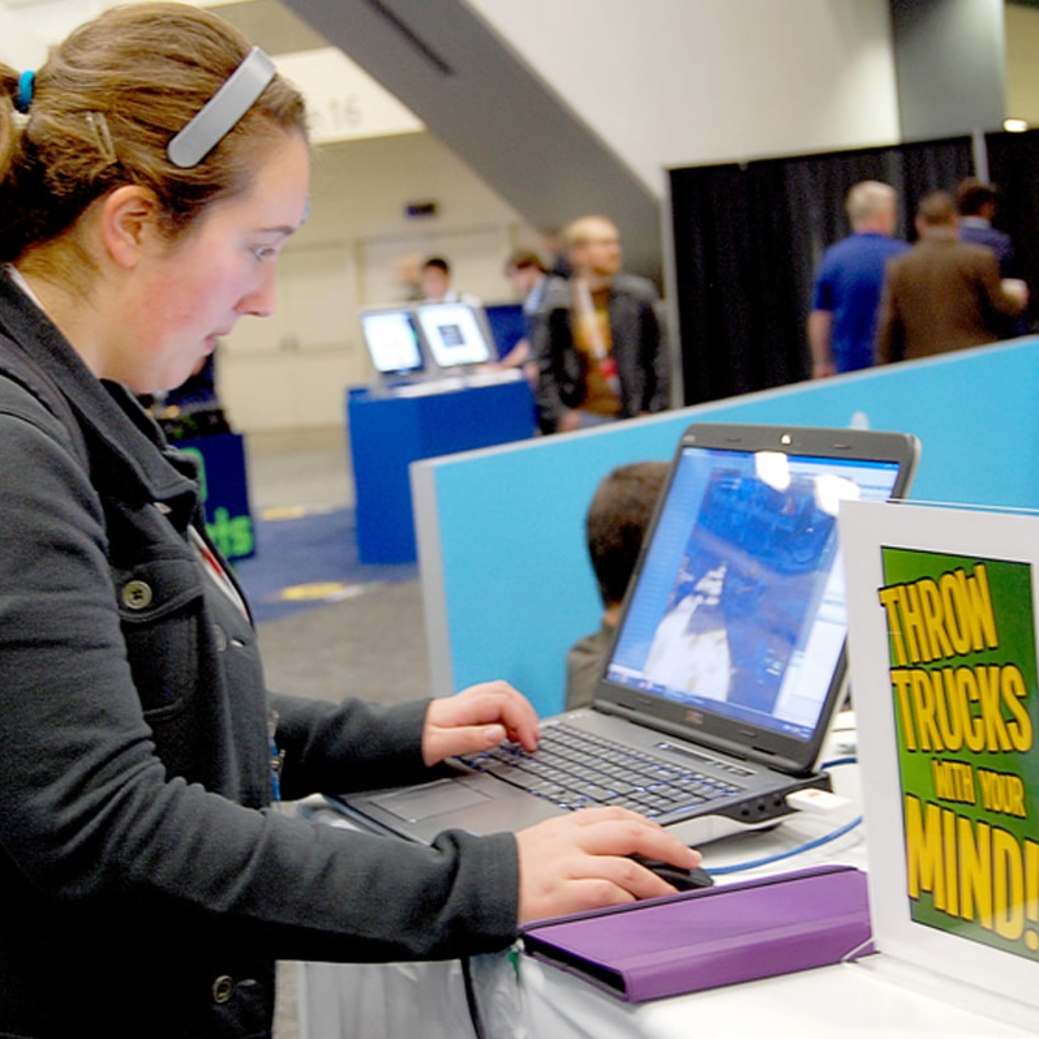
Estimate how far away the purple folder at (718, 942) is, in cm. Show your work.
Edge pixels: (525, 951), (868, 883)
Real span ≈ 22.1 cm
Span in the image = √((868 - 525)² + (951 - 883)²) = 350 px
Focal length ≈ 1570 px
Depth = focal length × real span / span in the image = 1570 × 22.1 / 350 = 99.1 cm
